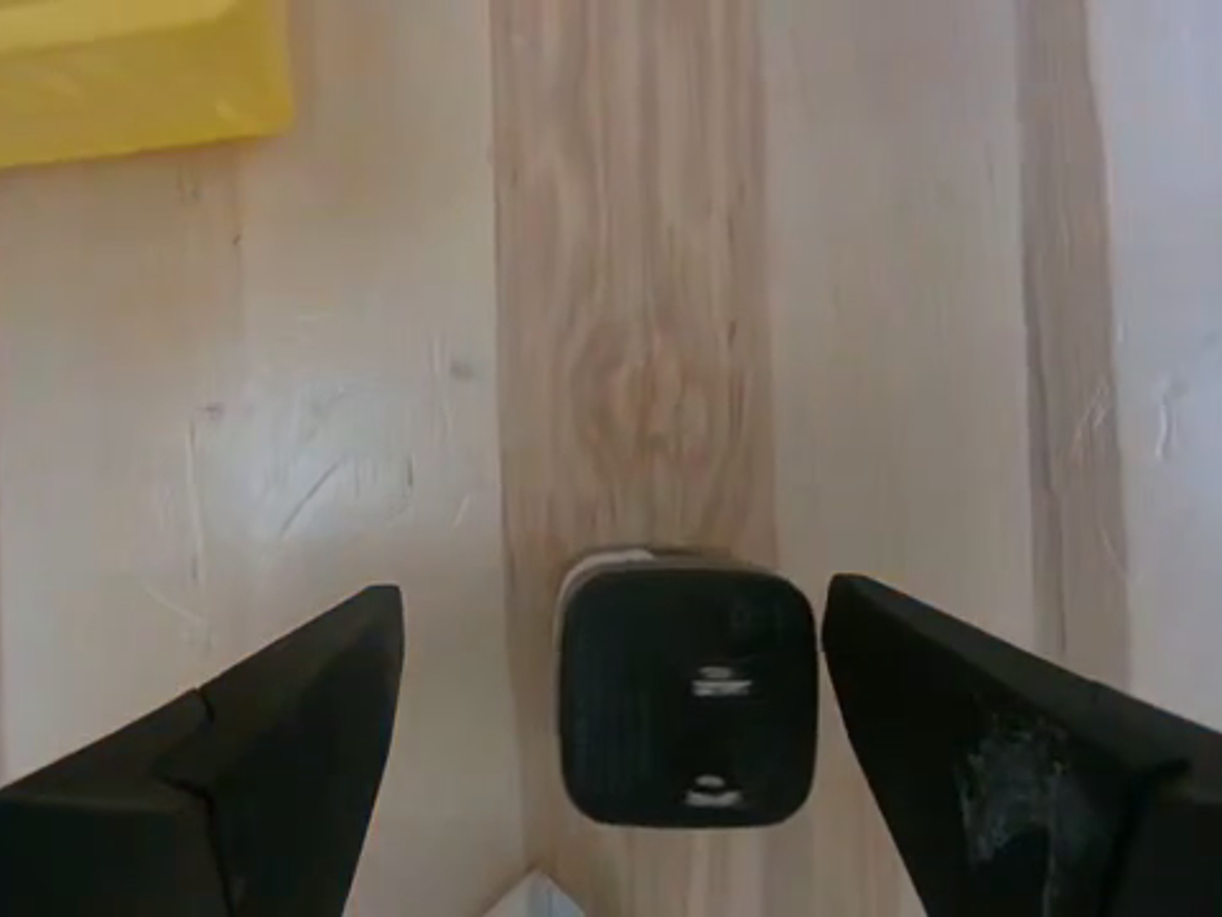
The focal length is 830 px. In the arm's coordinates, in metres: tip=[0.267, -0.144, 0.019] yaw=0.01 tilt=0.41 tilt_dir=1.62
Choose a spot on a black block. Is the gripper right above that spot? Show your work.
Black block: at (688, 689)
Where the gripper would land: (623, 610)
Offset right in the image: about 0.008 m
Offset up in the image: about -0.010 m
Image right, in the arm's axes = (cos(yaw), sin(yaw)) = (cos(0.01), sin(0.01)) = (1.000, 0.010)
Image up, in the arm's axes = (-sin(yaw), cos(yaw)) = (-0.010, 1.000)
Move = offset right * image right + offset up * image up = 0.008 * (1.000, 0.010) + (-0.010) * (-0.010, 1.000) = (0.008, -0.010) m
Goal = tip + move = (0.267, -0.144) + (0.008, -0.010) = (0.275, -0.154) m
Distance to move = sqrt(0.008^2 + (-0.010)^2) = 0.013 m
Lined up (within 0.02 m)? 0.013 < 0.02, so yes
